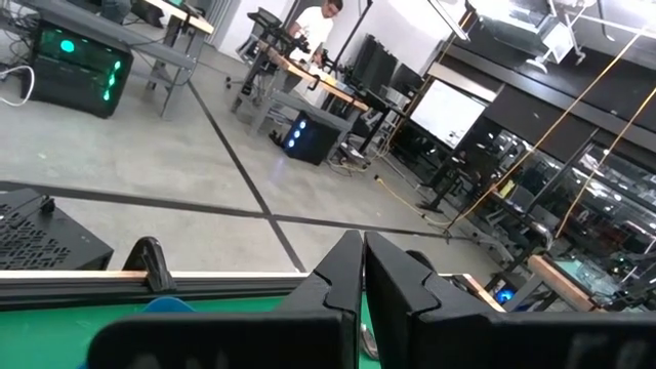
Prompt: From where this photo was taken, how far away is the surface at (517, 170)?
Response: Looking through the camera, the surface at (517, 170) is about 4.33m away.

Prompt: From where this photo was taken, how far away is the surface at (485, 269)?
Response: Looking through the camera, the surface at (485, 269) is about 3.78m away.

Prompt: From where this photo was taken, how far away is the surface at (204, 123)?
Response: Looking through the camera, the surface at (204, 123) is about 2.92m away.

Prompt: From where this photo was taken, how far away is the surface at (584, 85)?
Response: Looking through the camera, the surface at (584, 85) is about 4.16m away.

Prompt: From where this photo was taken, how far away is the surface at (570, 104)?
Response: Looking through the camera, the surface at (570, 104) is about 4.20m away.

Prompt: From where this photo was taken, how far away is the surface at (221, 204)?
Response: Looking through the camera, the surface at (221, 204) is about 2.03m away.

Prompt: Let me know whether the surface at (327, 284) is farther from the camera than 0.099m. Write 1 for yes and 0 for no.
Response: 0

